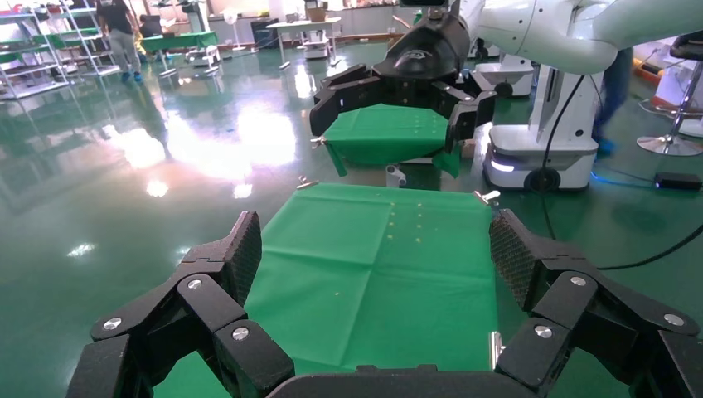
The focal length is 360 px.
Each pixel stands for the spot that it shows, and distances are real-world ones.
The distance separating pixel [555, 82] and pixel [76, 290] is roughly 2.5 m.
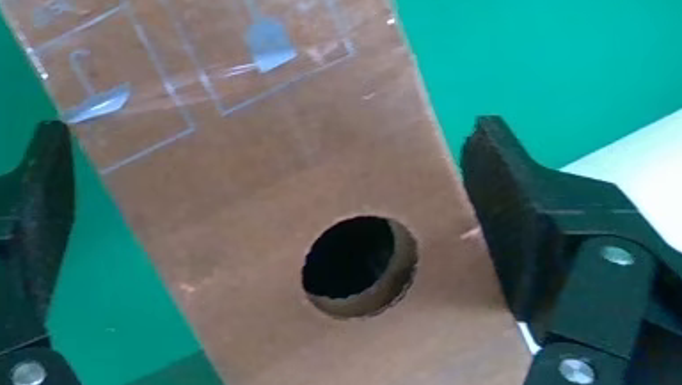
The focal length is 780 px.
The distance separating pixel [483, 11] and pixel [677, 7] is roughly 0.1 m.
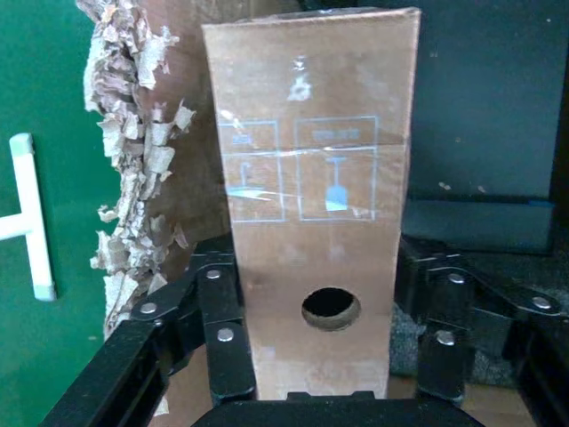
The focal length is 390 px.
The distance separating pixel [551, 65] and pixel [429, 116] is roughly 0.1 m.
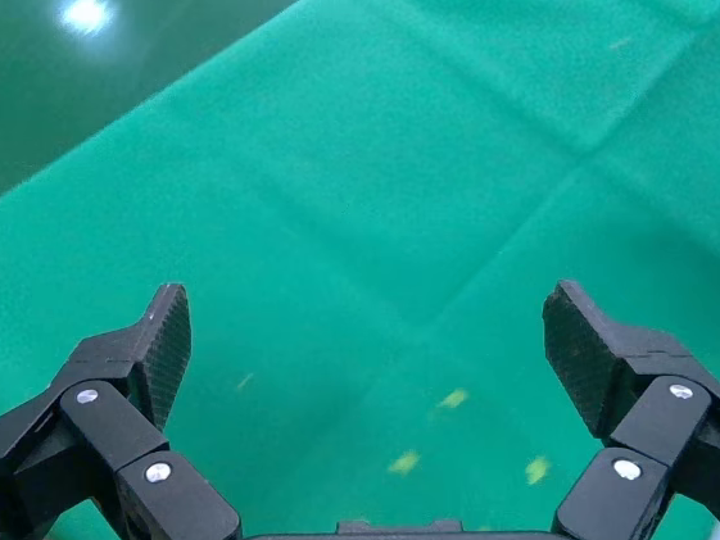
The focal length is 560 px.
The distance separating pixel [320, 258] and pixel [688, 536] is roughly 0.4 m.
